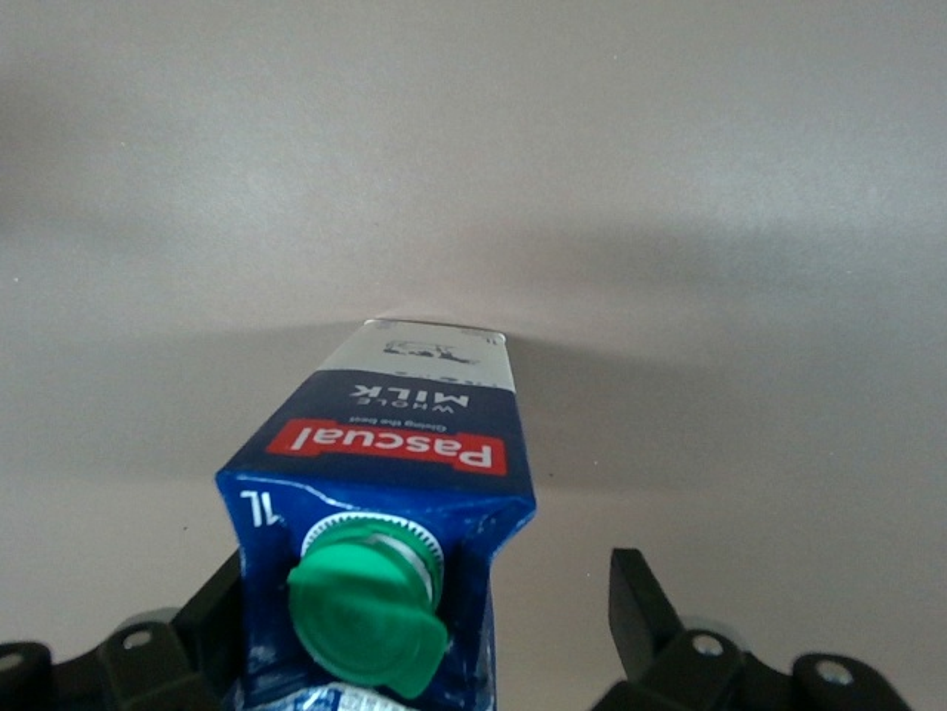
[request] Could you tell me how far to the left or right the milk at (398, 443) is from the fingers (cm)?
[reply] Left: 1.0cm
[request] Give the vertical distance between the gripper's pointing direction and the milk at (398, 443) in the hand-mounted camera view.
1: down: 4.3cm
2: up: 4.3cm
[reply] 2
